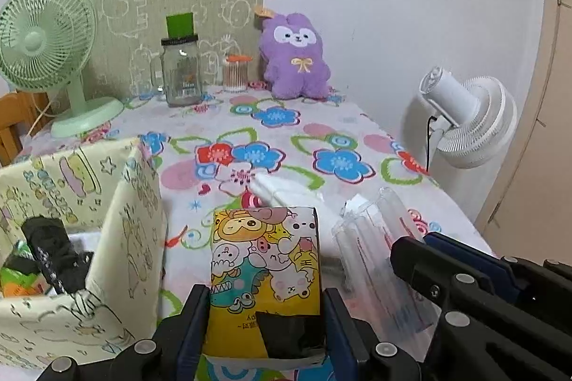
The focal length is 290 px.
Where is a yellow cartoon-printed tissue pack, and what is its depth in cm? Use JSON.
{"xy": [266, 265], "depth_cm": 11.8}
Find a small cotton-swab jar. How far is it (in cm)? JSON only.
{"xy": [236, 73], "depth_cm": 56.0}
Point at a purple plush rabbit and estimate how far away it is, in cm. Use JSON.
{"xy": [296, 53], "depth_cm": 51.1}
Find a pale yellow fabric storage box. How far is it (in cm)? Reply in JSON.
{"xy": [138, 249], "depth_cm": 17.1}
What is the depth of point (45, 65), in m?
0.334
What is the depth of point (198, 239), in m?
0.265
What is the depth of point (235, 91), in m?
0.591
